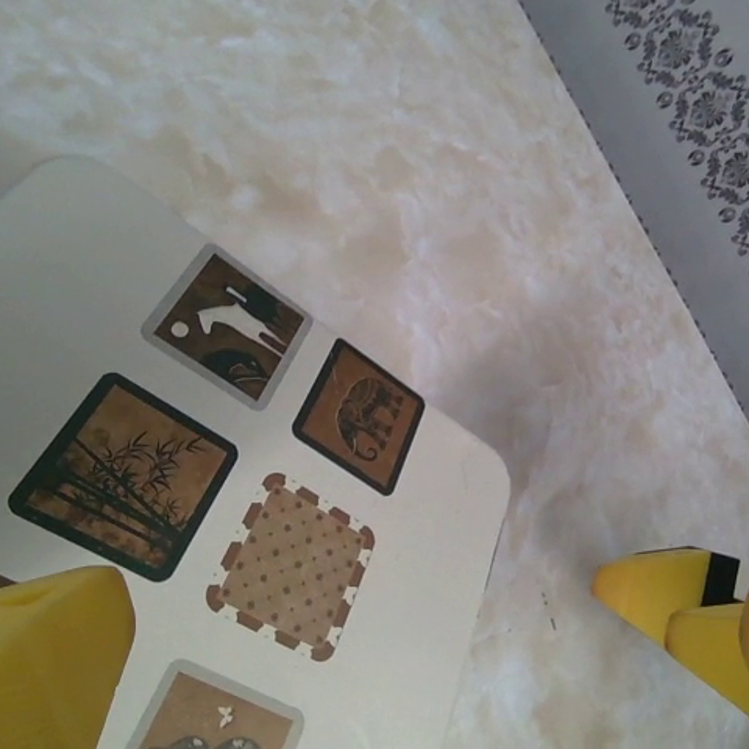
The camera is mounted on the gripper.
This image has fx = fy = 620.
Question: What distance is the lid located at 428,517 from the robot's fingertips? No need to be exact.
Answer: 11 centimetres

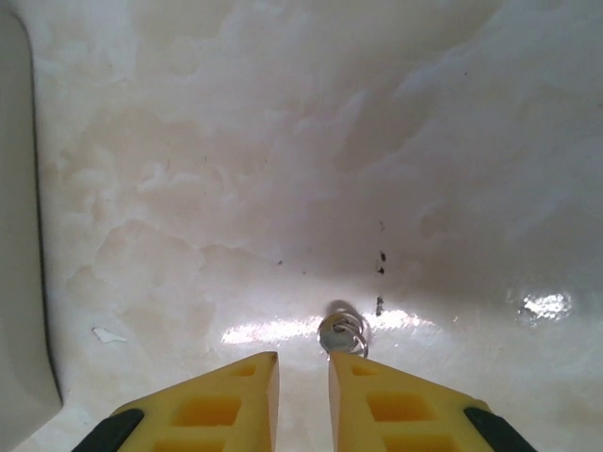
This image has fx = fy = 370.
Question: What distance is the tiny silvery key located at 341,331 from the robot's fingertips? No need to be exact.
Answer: 3 centimetres

